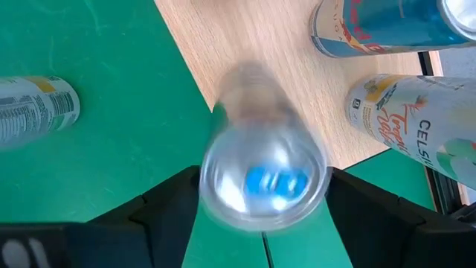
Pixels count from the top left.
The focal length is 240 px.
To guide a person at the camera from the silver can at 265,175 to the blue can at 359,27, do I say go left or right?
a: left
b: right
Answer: b
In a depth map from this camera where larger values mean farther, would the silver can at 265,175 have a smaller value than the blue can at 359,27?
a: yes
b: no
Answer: a
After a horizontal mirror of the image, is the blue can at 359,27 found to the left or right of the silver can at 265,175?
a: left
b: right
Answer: a
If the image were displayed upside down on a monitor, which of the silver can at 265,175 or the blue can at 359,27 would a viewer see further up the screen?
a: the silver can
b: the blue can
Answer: a
